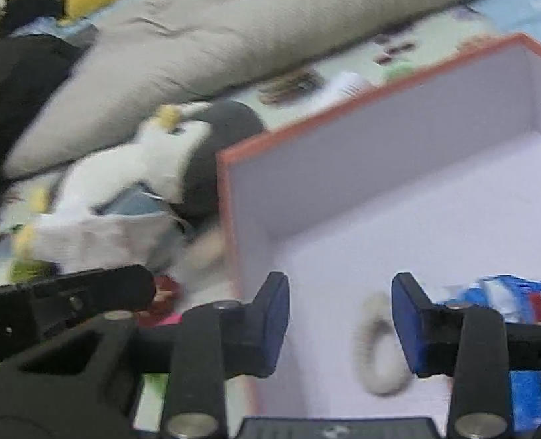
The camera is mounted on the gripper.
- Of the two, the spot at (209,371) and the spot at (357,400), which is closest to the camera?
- Closer: the spot at (209,371)
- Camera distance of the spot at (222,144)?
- 0.509m.
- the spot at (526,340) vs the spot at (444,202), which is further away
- I think the spot at (444,202).
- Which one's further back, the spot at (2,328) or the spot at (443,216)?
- It would be the spot at (443,216).
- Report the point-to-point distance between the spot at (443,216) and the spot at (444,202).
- Just about 0.019m.
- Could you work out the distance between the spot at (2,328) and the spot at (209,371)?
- 0.173m
